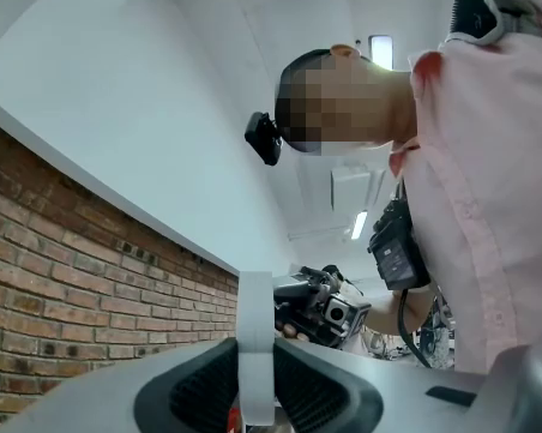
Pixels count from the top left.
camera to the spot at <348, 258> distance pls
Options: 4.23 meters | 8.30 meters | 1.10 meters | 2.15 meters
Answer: 4.23 meters
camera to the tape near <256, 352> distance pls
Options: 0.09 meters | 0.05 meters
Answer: 0.09 meters
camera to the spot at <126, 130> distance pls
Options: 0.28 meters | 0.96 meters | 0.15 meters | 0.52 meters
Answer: 0.52 meters
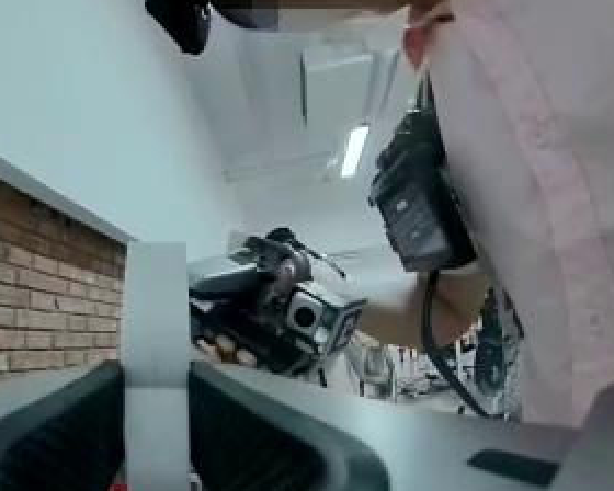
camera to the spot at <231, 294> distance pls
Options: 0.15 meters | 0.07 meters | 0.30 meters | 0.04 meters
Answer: 0.30 meters
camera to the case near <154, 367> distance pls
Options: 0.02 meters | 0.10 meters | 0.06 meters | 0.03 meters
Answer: 0.10 meters
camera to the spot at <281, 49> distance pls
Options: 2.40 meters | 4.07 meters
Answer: 2.40 meters
